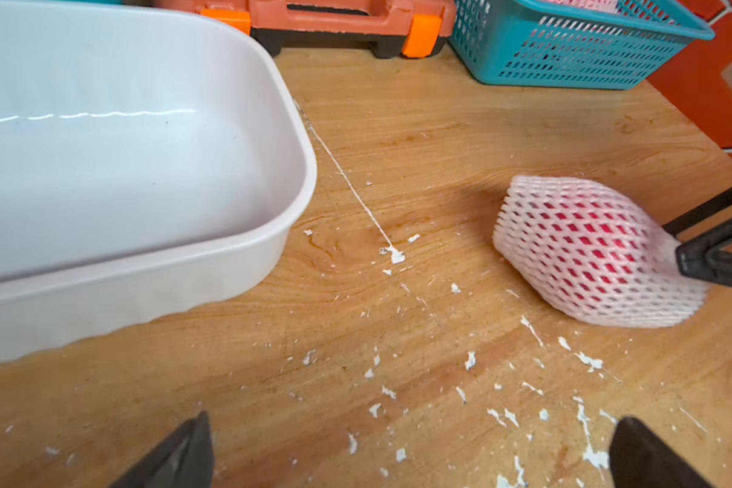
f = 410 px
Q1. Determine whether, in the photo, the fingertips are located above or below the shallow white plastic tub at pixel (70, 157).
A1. Below

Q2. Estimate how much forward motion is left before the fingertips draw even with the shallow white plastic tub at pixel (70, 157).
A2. 154mm

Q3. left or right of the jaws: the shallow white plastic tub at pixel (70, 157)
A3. Left

